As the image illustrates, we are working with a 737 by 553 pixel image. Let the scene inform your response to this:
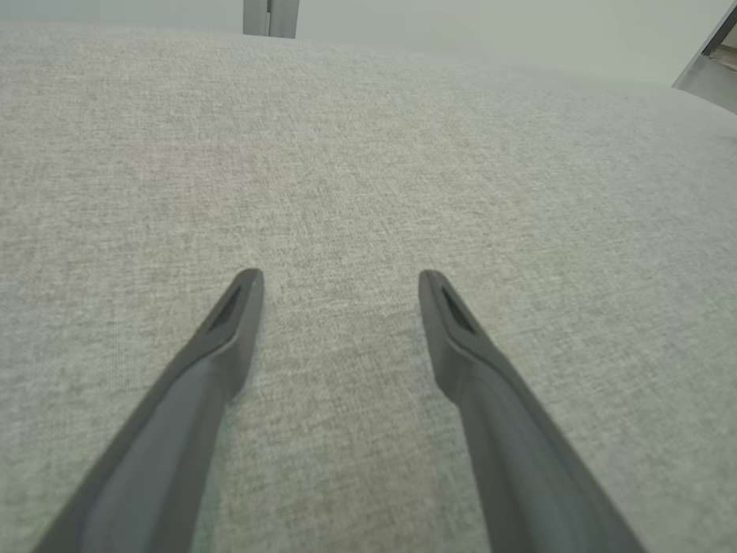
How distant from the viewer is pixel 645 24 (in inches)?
30.29

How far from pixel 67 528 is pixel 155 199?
96 mm

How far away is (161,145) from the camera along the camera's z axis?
134mm

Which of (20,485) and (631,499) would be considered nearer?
(20,485)

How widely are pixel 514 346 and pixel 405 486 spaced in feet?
0.176

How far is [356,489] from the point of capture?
0.273 ft

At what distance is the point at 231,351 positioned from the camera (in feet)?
0.251

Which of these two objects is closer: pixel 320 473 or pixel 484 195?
pixel 320 473

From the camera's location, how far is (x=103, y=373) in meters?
0.081

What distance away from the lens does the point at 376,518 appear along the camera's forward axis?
0.266 ft

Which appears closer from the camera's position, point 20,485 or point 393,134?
point 20,485

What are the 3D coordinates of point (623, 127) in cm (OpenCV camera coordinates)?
(17.3, -10.1, 26.7)

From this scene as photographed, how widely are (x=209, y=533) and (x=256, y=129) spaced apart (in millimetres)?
141

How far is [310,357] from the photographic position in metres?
0.098

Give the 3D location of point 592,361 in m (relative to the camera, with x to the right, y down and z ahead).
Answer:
(0.067, 0.026, 0.122)

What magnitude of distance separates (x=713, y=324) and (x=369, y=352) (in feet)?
0.445

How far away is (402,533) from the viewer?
8.1cm

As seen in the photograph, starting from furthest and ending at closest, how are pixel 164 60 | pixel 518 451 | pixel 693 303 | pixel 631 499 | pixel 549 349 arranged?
pixel 164 60 > pixel 693 303 > pixel 549 349 > pixel 631 499 > pixel 518 451

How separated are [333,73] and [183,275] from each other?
165mm

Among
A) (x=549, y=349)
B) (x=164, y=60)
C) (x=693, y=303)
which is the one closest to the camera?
(x=549, y=349)

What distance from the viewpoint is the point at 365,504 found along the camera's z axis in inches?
3.23

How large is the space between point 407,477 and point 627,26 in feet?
3.250

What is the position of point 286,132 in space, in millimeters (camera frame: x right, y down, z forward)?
(-35, -62, 159)
